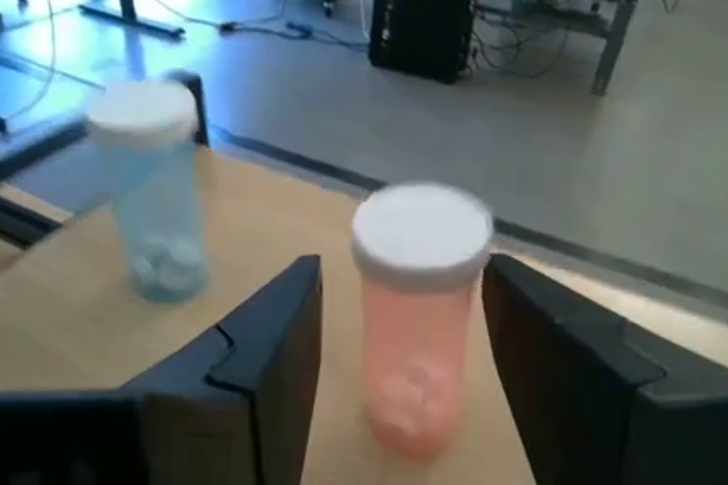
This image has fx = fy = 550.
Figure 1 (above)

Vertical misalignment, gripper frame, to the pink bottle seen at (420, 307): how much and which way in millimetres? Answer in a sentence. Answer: In the wrist view, the vertical jog that puts the tool tip in line with the pink bottle seen at (420, 307) is 1 mm down.
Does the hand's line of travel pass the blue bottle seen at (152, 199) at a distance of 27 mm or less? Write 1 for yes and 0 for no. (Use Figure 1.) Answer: 0
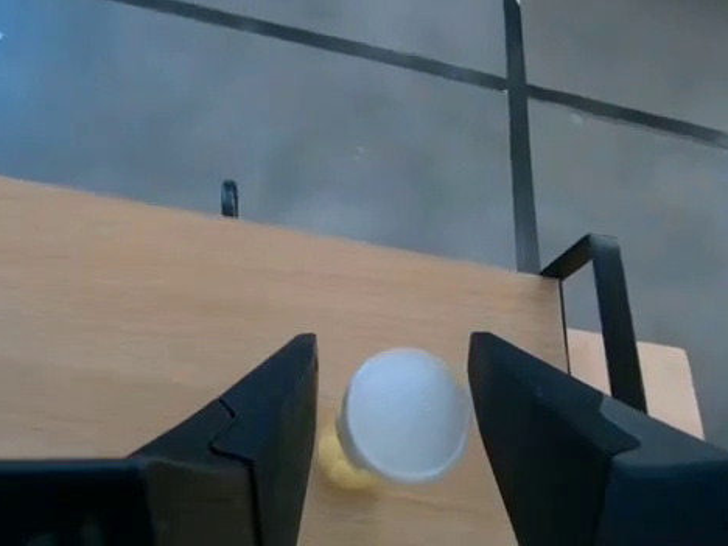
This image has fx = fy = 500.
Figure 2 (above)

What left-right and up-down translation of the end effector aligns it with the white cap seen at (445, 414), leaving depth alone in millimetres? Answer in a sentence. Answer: You point straight at the white cap seen at (445, 414) after moving 8 mm to the right and 8 mm down.
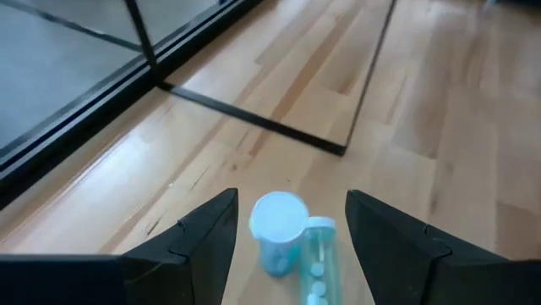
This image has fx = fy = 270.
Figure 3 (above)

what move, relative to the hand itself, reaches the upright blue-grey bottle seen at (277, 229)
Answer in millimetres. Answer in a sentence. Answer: Getting the fingertips onto the upright blue-grey bottle seen at (277, 229) requires moving 8 mm to the left, 17 mm down and 7 mm forward.
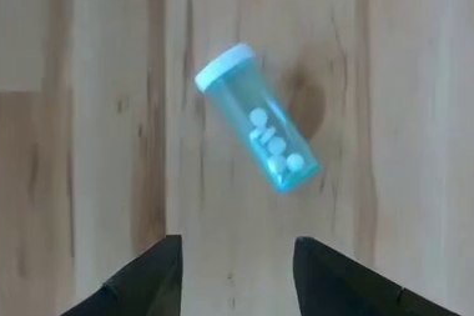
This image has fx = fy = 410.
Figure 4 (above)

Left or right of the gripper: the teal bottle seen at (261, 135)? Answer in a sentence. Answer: The lateral correction needed for the teal bottle seen at (261, 135) is to the right.
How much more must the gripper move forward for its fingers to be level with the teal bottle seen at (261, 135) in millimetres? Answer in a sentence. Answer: Measured along the approach axis, the fingertips are short of the teal bottle seen at (261, 135) by 83 mm.
